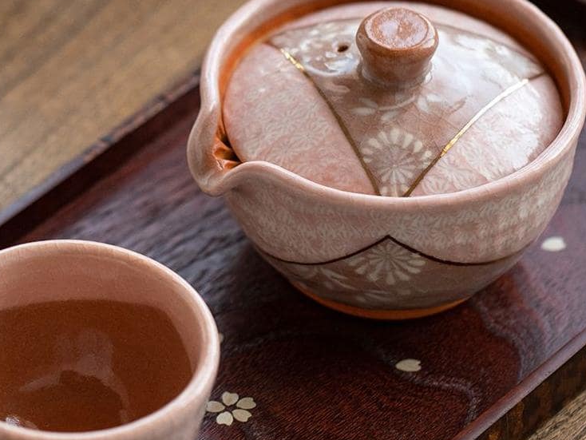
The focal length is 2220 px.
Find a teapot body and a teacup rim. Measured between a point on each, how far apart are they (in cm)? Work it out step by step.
Teapot body: at (386, 227), depth ~ 57.6 cm
Teacup rim: at (51, 436), depth ~ 53.0 cm
Difference in the image plane ~ 9.7 cm
Depth difference = 57.6 - 53.0 = 4.6 cm
Straight-line distance = sqrt(difference in the image plane**2 + depth difference**2) = sqrt(9.7**2 + 4.6**2) = 10.7 cm
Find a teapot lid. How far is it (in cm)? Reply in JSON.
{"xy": [393, 98], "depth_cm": 58.9}
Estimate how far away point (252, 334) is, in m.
0.625
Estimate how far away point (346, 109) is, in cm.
59.0
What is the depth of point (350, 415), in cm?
60.4
